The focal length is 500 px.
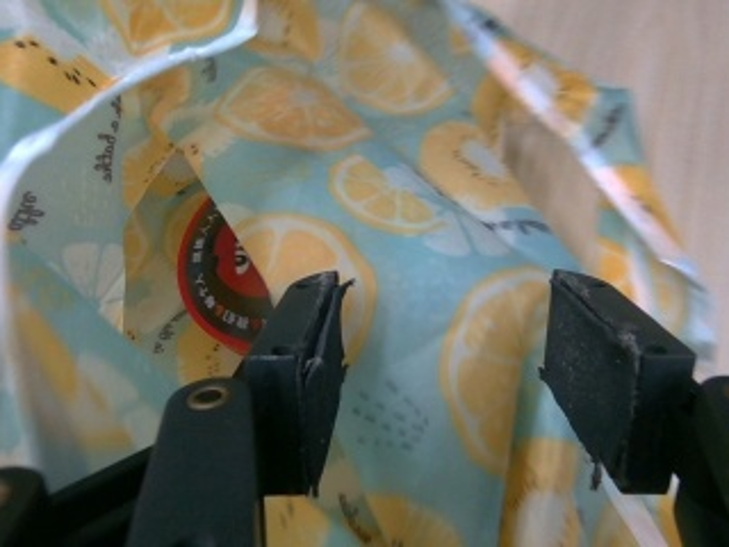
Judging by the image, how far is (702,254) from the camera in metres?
0.20

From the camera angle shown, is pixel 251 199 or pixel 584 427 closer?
pixel 584 427

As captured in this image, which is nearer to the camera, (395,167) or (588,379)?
(588,379)

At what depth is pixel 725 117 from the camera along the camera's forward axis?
0.22m

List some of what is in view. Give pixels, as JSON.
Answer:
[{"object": "cloth", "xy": [436, 215]}]

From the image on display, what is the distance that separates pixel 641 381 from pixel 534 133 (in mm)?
182

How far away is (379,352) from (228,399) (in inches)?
2.07

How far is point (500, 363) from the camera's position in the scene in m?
0.11

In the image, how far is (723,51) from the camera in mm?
229

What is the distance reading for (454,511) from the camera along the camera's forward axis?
10.6 cm

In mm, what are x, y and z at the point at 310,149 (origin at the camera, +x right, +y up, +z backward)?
(-17, 40, -162)

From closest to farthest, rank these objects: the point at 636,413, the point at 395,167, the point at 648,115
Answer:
1. the point at 636,413
2. the point at 395,167
3. the point at 648,115

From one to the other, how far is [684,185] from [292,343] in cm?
21.2

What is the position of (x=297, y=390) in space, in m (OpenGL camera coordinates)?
(-0.010, -0.017, -0.073)

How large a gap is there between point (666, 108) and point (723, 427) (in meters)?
0.22

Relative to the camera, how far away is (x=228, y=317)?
0.509 ft

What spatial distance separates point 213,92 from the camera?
17.1cm

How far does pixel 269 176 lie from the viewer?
0.16 metres
